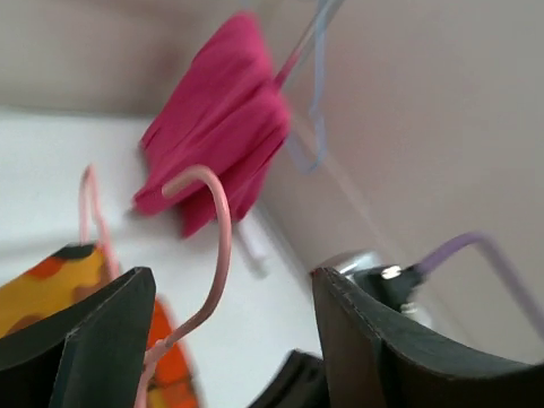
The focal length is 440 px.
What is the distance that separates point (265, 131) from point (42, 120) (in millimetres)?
360

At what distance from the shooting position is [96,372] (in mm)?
92

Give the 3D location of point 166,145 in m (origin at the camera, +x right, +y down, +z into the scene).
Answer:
(-0.163, -0.090, 0.681)

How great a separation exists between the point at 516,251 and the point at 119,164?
58.4 centimetres

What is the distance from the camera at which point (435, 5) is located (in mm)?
640

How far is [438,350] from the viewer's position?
0.077 m

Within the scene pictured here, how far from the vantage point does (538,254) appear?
0.579 m

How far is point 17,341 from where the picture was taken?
8.0 centimetres

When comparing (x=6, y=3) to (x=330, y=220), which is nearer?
(x=6, y=3)

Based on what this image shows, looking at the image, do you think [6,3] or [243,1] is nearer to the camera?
[6,3]

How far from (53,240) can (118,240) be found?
0.277 ft

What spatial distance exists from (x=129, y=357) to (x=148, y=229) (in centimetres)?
53.9

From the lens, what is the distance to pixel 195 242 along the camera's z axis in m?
0.674

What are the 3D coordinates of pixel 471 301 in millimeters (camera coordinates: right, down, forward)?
(283, 139, 637)

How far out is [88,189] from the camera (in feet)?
1.997

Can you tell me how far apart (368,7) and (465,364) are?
0.727 m

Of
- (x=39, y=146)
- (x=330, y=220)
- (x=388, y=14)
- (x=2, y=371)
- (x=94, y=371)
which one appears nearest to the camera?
(x=2, y=371)

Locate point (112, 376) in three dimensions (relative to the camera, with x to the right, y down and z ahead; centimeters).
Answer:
(-3.8, 4.2, 10.2)

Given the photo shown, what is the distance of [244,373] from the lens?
1.871ft

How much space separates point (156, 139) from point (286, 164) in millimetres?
249

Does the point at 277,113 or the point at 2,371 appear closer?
the point at 2,371

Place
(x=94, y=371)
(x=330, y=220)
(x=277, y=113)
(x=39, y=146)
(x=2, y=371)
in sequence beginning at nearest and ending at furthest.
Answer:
1. (x=2, y=371)
2. (x=94, y=371)
3. (x=277, y=113)
4. (x=39, y=146)
5. (x=330, y=220)

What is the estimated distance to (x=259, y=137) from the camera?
0.553 m
